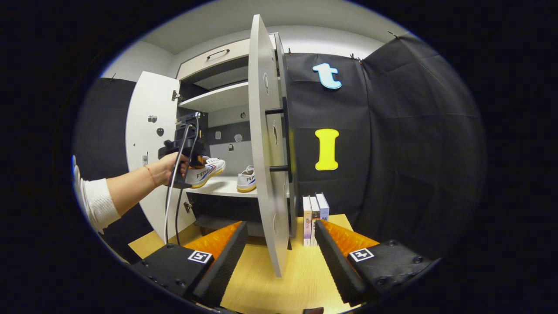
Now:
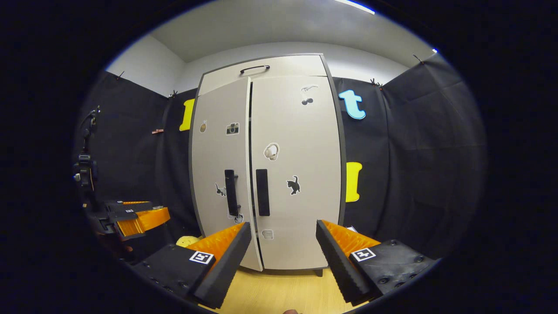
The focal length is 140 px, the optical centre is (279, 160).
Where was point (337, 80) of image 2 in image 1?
[312, 55]
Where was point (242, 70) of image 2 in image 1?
[208, 56]
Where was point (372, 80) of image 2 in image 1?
[351, 55]
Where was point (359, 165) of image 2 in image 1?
[335, 132]
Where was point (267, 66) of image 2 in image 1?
[228, 50]
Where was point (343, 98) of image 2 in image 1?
[317, 71]
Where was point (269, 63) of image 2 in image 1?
[229, 47]
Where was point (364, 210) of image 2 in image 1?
[345, 180]
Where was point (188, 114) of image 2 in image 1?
hidden
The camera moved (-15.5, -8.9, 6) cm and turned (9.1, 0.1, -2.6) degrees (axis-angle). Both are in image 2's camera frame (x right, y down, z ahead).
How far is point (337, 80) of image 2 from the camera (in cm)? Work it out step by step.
In image 1: (312, 55)
Lens distortion: too large to triangulate
Estimated depth ≈ 89.0 cm
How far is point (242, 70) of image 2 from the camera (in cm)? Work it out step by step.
In image 1: (208, 56)
Lens distortion: too large to triangulate
Estimated depth ≈ 40.7 cm
